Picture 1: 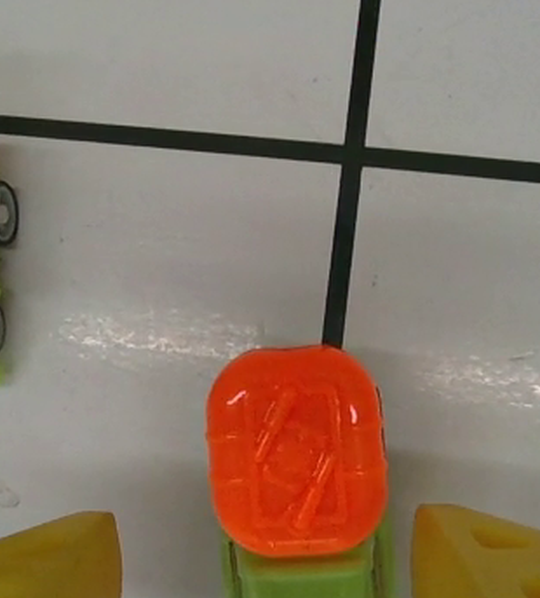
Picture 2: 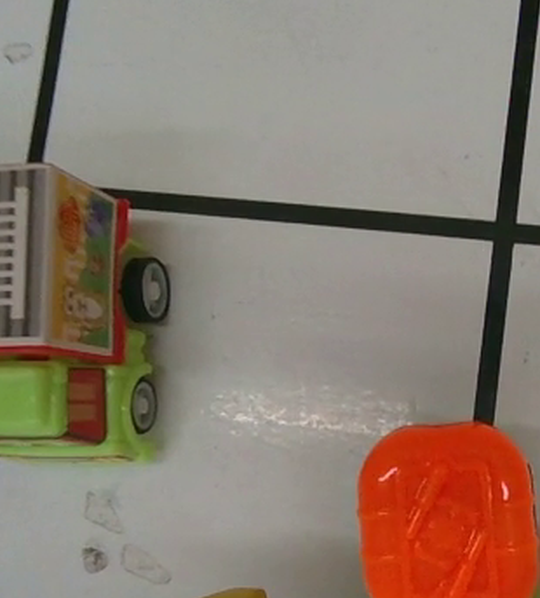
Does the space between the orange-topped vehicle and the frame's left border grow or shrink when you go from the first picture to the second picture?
Grow.
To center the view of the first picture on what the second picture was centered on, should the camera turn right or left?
Left.
